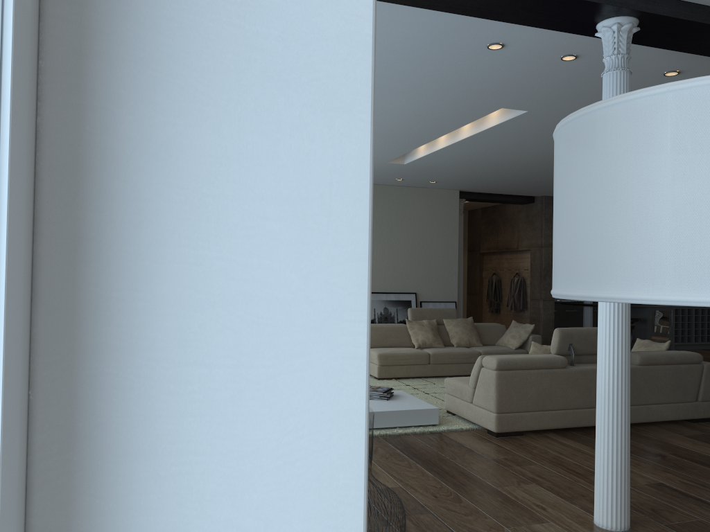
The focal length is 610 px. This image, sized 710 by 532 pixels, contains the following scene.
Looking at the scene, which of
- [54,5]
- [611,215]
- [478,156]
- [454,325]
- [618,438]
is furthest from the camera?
[454,325]

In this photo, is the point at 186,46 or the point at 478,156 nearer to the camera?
the point at 186,46

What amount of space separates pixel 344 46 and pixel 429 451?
467cm

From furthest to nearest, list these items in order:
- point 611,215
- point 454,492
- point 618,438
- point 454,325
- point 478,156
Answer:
1. point 454,325
2. point 478,156
3. point 454,492
4. point 618,438
5. point 611,215

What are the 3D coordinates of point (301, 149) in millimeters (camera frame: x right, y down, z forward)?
(-56, -121, 636)

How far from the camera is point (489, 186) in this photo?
34.8 ft

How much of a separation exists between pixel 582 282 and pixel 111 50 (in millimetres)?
912

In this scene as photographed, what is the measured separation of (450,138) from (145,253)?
7059 millimetres

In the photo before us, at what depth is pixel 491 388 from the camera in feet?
17.9

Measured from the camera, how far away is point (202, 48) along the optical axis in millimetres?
606

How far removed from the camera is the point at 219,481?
0.61 metres

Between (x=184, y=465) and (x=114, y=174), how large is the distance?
0.29 meters

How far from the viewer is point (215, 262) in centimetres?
61

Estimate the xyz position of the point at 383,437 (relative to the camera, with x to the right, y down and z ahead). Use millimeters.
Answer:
(245, 1495, 5356)

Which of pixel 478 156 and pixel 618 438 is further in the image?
pixel 478 156

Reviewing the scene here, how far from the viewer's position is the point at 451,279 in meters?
11.0

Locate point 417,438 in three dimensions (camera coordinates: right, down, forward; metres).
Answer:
(0.54, 1.50, 5.33)

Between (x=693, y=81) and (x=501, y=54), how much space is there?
11.9ft

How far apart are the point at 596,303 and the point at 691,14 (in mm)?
9792

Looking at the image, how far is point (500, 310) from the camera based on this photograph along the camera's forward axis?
1315 centimetres

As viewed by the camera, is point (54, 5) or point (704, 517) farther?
point (704, 517)

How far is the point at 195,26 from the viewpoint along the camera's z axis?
0.60m

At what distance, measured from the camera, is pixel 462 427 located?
5672 millimetres
